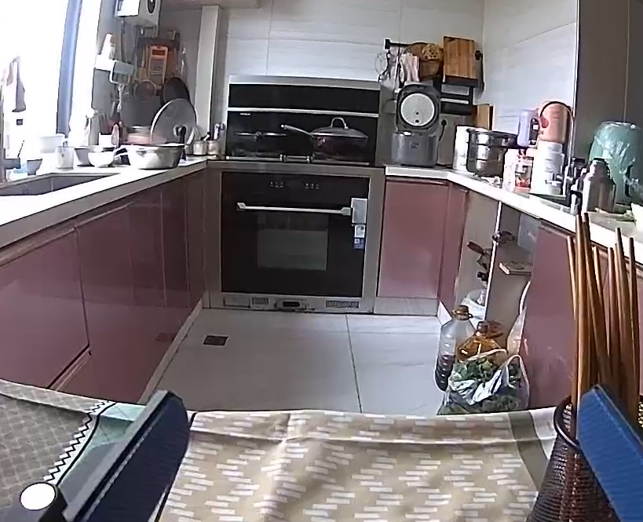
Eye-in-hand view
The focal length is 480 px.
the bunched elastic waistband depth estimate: Not visible.
pixel of the oven: x=299, y=240
